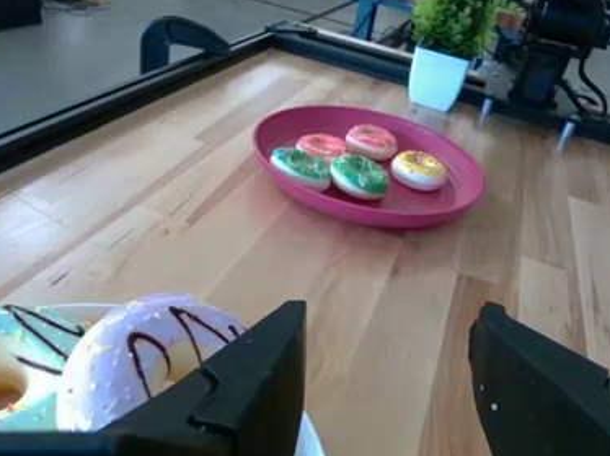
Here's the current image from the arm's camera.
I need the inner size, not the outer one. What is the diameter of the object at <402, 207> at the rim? Around 189 millimeters.
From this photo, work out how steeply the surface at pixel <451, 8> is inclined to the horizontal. Around 67 degrees.
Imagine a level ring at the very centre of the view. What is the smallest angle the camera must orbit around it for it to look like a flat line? Around 32 degrees.
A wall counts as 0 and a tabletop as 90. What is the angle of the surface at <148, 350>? Around 57 degrees.
